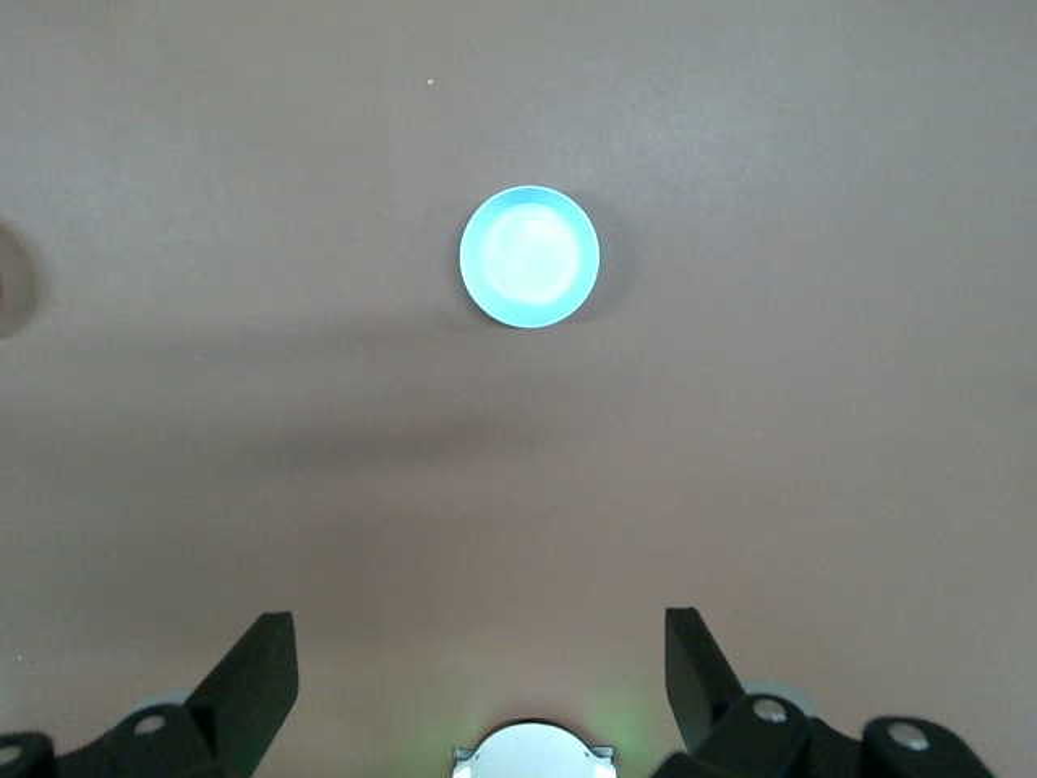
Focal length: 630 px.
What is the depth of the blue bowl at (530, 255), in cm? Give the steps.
Physical span ≈ 12.2 cm
Opposite edges: (529, 187), (529, 326)
Span in pixels = 326 - 187 = 139 px
Distance = focal length * physical span / span in pixels = 630 * 12.2 / 139 = 55.3 cm
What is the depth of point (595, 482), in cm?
63.4
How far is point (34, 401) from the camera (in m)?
0.64
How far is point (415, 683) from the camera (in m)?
0.71
